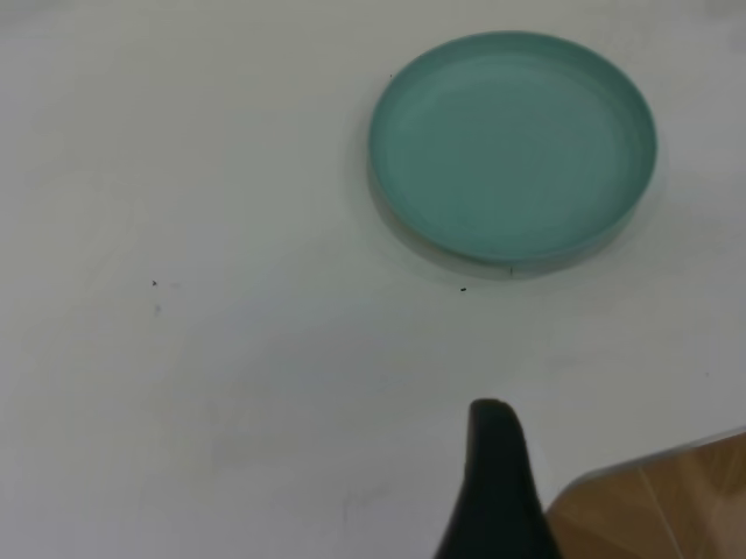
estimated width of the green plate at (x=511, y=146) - 19.8 centimeters
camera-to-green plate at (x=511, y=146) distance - 52.3 centimeters
